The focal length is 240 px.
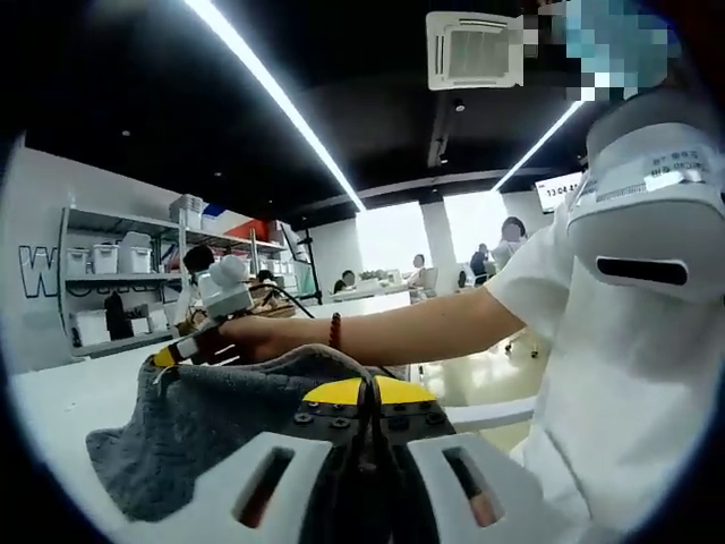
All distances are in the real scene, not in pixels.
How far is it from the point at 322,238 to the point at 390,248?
184.9 centimetres

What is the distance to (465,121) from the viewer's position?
2.899 meters

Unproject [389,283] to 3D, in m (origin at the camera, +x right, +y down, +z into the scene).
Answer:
(0.342, 0.168, 3.620)

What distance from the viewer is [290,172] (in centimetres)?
359.8

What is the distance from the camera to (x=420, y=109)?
261.0cm

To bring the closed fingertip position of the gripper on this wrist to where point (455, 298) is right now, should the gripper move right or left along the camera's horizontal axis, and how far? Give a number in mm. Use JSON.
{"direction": "right", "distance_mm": 109}

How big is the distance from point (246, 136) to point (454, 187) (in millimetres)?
4893

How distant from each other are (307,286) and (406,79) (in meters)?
2.494

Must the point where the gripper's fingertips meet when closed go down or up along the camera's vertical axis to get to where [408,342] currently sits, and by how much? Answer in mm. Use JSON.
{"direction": "down", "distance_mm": 26}

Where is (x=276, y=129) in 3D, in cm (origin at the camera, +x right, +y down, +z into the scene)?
(-111.6, -178.2, 246.0)

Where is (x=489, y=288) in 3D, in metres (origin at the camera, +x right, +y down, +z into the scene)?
(0.148, 0.019, 0.260)

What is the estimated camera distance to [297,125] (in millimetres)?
2032

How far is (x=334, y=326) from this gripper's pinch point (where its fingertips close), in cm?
14.1

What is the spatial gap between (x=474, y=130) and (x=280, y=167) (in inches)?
125.56

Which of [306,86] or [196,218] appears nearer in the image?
[306,86]

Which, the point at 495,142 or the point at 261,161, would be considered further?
the point at 495,142

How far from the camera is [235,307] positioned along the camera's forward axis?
0.268 meters

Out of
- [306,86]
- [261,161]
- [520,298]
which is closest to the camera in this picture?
[520,298]

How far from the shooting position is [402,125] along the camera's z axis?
2.971 metres

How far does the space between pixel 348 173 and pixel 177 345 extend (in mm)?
4518

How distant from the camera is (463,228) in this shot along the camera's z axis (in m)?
5.789

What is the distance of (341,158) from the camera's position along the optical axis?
12.042 feet

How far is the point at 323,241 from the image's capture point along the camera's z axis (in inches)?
250.06

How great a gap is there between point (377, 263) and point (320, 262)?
5.059 feet

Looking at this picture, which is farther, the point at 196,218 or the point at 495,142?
the point at 495,142

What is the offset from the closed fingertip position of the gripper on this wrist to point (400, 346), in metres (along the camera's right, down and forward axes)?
(0.040, 0.030, 0.128)

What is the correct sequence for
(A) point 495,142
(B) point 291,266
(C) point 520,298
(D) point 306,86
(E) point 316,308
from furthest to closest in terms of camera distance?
(B) point 291,266
(A) point 495,142
(D) point 306,86
(E) point 316,308
(C) point 520,298
